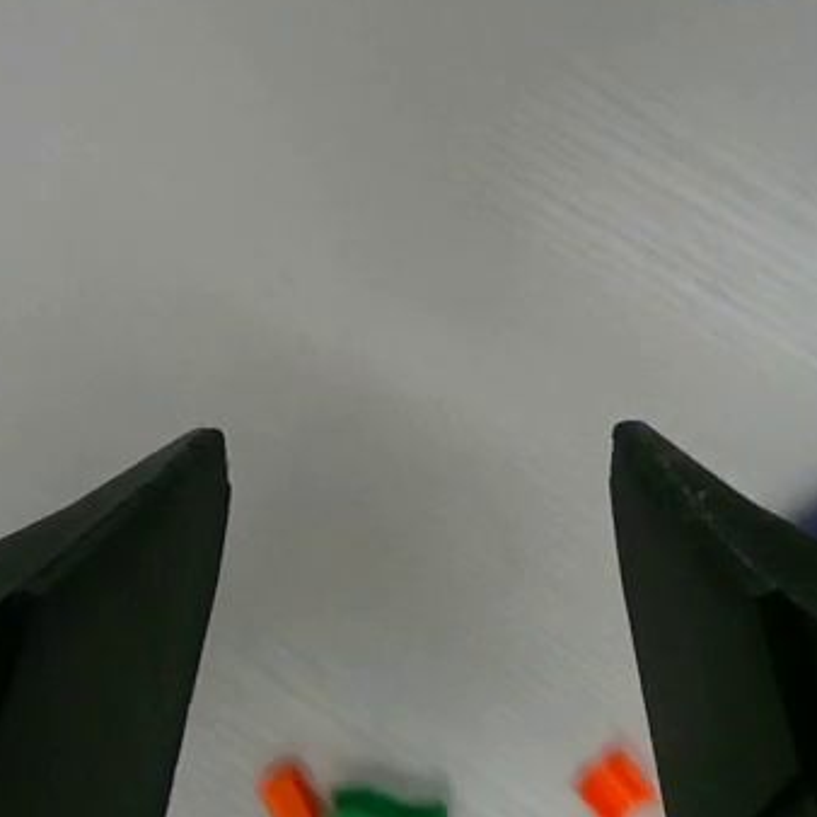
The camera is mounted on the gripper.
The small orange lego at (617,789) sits 26 cm from the camera.
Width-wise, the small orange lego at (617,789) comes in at 2 cm.
